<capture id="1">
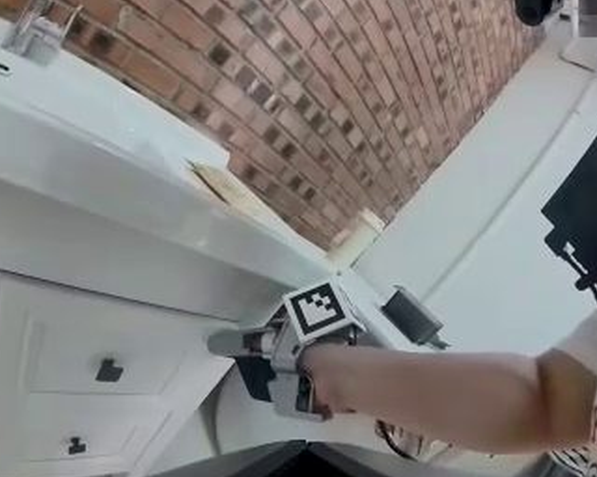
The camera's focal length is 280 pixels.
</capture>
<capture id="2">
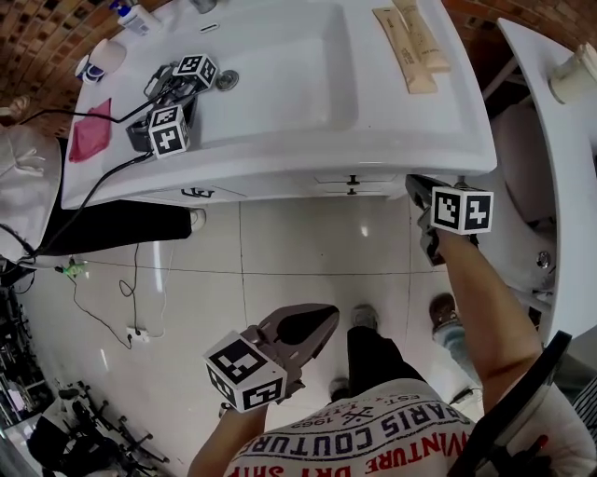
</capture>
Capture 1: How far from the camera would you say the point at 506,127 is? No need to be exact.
About 47 in.

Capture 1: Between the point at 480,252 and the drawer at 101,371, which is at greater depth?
The point at 480,252.

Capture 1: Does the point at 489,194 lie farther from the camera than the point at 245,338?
Yes.

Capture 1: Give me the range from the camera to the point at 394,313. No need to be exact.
About 30 in.

